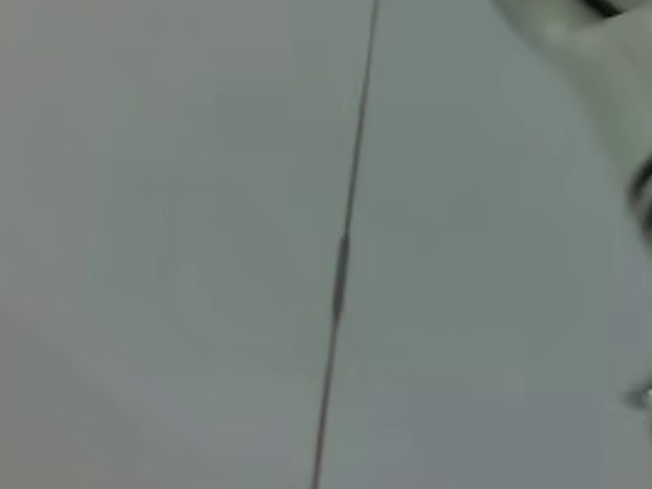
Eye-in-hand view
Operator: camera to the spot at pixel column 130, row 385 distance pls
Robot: ~76.4 cm
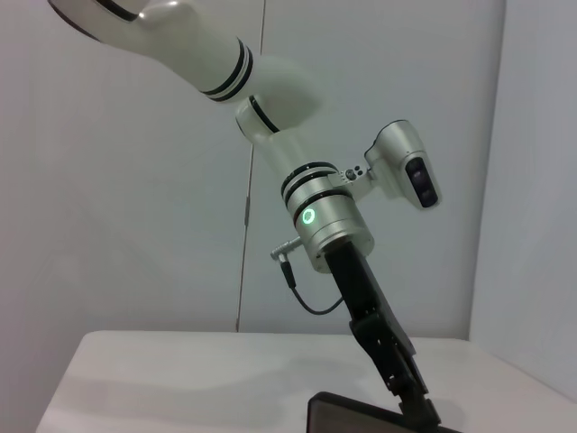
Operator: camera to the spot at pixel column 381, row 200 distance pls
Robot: ~79.7 cm
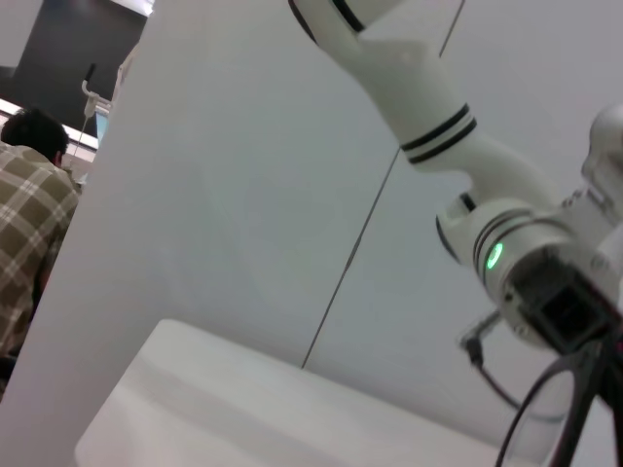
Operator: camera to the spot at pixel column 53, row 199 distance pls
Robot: ~113.8 cm
